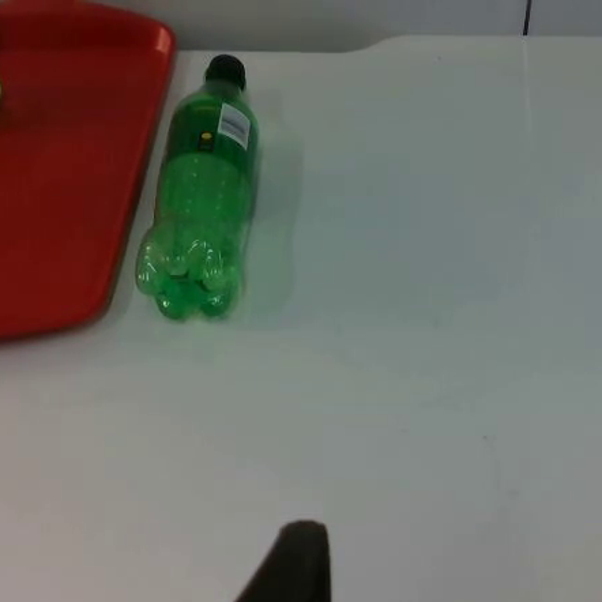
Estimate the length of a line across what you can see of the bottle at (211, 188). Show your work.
Actual span: about 6.0 cm
Opposite edges: (158, 181), (253, 194)
Apparent span = sqrt((253 - 158)^2 + (194 - 181)^2) = 96 px
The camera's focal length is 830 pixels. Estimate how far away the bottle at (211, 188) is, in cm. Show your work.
Distance from the camera = focal length * actual span / apparent span = 830 * 6.0 / 96 = 51.9 cm
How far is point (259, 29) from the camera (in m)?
0.721
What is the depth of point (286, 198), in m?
0.587
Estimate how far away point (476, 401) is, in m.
0.467
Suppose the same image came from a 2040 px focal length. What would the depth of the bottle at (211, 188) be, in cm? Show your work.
Distance from the camera = focal length * actual span / apparent span = 2040 * 6.0 / 96 = 127.5 cm
